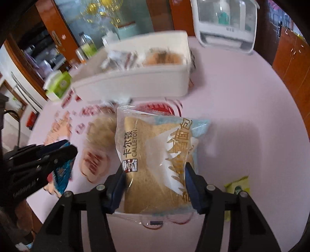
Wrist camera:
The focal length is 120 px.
Measure the straight-line distance from pixel (135, 100) to the yellow-green packet located at (237, 186). A rough figure will do.
Answer:
26 cm
Depth reading at the yellow-green packet located at (237, 186)? A rough figure will do.
Answer:
13 cm
Of pixel (202, 154) and pixel (135, 100), which one is farther from the camera?
Answer:
pixel (135, 100)
what depth is pixel (143, 80) at
A rough figure will do.
Answer:
20 cm
camera to pixel (164, 162) distance pls
A rough figure will do.
Answer:
10 cm
Depth reading at pixel (104, 75)? A rough figure will do.
Answer:
20 cm
Checking: how far is pixel (143, 80) from pixel (219, 132)? A rough figure will do.
Answer:
17 cm
